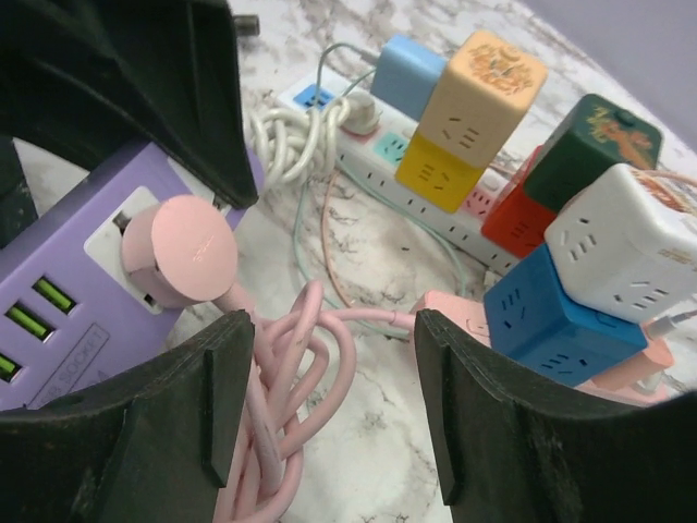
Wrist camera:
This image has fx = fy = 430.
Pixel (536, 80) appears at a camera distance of 26.4 cm.
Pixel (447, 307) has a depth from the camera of 29.8 cm.
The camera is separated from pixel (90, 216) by 12.9 cm.
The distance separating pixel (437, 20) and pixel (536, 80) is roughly 38.1 cm.
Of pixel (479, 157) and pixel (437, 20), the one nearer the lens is pixel (479, 157).
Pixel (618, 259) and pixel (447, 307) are 11.4 cm apart.
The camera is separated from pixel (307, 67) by 45.8 cm.
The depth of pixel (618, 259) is 21.0 cm.
